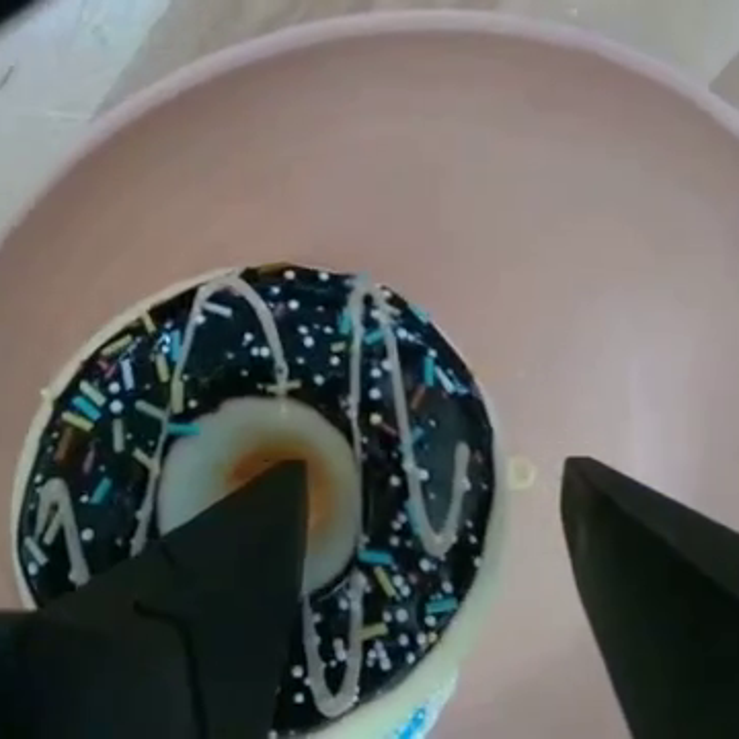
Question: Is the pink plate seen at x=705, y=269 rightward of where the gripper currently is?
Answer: yes

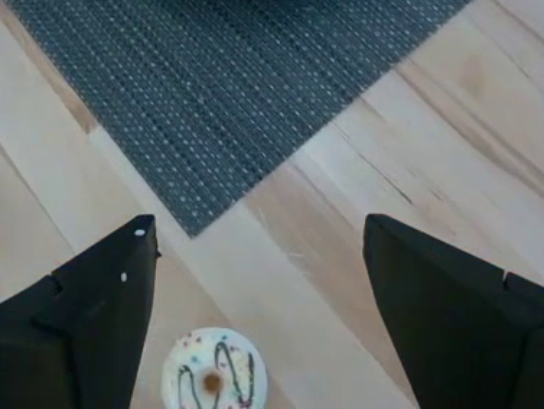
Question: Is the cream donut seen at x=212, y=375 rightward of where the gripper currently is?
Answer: no

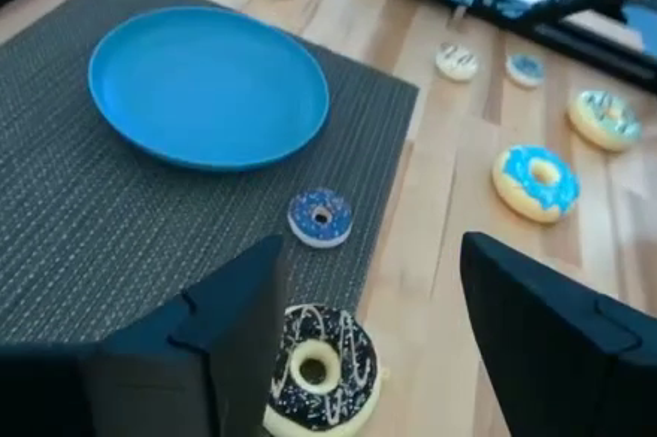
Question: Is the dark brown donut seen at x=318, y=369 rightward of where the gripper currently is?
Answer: no

